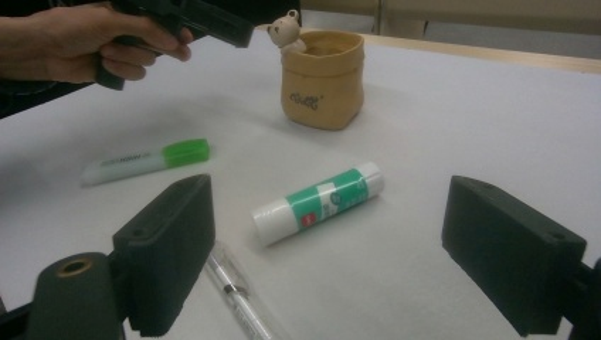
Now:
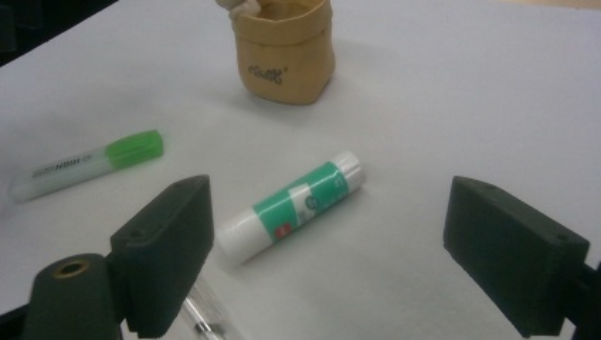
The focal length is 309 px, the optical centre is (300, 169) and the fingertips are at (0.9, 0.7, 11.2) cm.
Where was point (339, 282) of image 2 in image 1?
[354, 268]
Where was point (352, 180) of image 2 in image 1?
[372, 184]
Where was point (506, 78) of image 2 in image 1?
[515, 121]
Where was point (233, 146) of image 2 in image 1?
[269, 157]
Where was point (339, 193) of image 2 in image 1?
[360, 195]
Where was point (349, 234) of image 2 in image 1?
[366, 231]
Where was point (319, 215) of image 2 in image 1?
[340, 212]
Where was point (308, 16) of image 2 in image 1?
[344, 55]
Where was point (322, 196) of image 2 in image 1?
[345, 194]
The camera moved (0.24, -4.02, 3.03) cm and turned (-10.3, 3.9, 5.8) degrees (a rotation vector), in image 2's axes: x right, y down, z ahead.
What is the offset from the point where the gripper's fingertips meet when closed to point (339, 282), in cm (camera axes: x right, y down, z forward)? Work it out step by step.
In image 1: (354, 268)
Lens distortion: small
Without the rotation = (354, 268) rotated by (10.3, -3.9, -5.8) degrees = (337, 204)
Shift in y = 204 − 282 = -78 px
Pixels from centre = 204 − 169 = 35 px
Depth = (focal length × move down − pixels from centre × move ahead) ÷ shift = (309 × (-4.02) − 35 × 3.03) ÷ (-78) = (-1242.18 − 106.05) ÷ (-78) = -1348.23 ÷ (-78) = 17.3 cm
Right of the camera = (x − centre x) × depth ÷ focal length = (339 − 300) × 17.3 ÷ 309 = 2.2 cm
Down from the camera = (y − centre y) × depth ÷ focal length = (282 − 169) × 17.3 ÷ 309 = 6.3 cm
From the fingertips = (right, down, depth) − fingertips = (2.2, 6.3, 17.3) − (0.9, 0.7, 11.2) = (1.3, 5.6, 6.1) cm
Between the fingers? no
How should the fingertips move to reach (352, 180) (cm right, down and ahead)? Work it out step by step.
In image 1: (372, 184)
Lens distortion: small
Without the rotation = (372, 184) rotated by (10.3, -3.9, -5.8) degrees = (349, 122)
Shift in y = 122 − 180 = -58 px
Pixels from centre = 122 − 169 = -47 px
Depth = (focal length × move down − pixels from centre × move ahead) ÷ shift = (309 × (-4.02) − (-47) × 3.03) ÷ (-58) = (-1242.18 − (-142.41)) ÷ (-58) = -1099.77 ÷ (-58) = 19.0 cm
Right of the camera = (x − centre x) × depth ÷ focal length = (352 − 300) × 19.0 ÷ 309 = 3.2 cm
Down from the camera = (y − centre y) × depth ÷ focal length = (180 − 169) × 19.0 ÷ 309 = 0.7 cm
From the fingertips = (right, down, depth) − fingertips = (3.2, 0.7, 19.0) − (0.9, 0.7, 11.2) = (2.3, 0.0, 7.8) cm
Between the fingers? no
